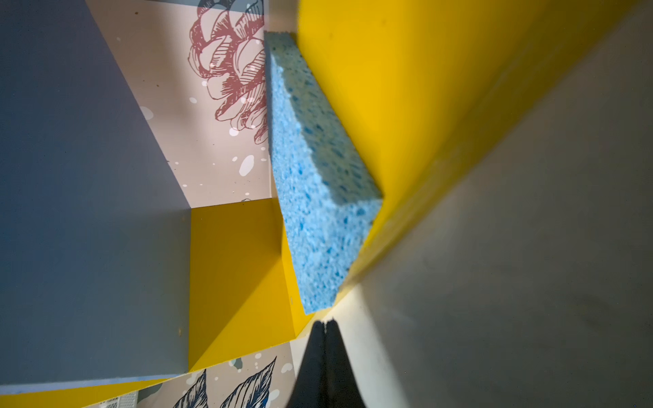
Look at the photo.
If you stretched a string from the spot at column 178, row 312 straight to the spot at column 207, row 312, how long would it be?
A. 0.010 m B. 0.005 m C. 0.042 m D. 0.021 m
C. 0.042 m
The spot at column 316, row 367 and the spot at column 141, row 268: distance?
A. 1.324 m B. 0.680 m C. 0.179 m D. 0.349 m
C. 0.179 m
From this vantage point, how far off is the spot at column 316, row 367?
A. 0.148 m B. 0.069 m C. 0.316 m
B. 0.069 m
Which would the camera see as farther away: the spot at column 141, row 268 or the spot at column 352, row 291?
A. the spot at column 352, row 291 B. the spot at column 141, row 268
B. the spot at column 141, row 268
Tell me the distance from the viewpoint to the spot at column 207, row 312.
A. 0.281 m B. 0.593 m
A. 0.281 m
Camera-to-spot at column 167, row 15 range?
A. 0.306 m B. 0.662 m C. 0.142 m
A. 0.306 m
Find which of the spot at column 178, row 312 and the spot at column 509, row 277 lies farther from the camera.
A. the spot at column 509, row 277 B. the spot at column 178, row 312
B. the spot at column 178, row 312
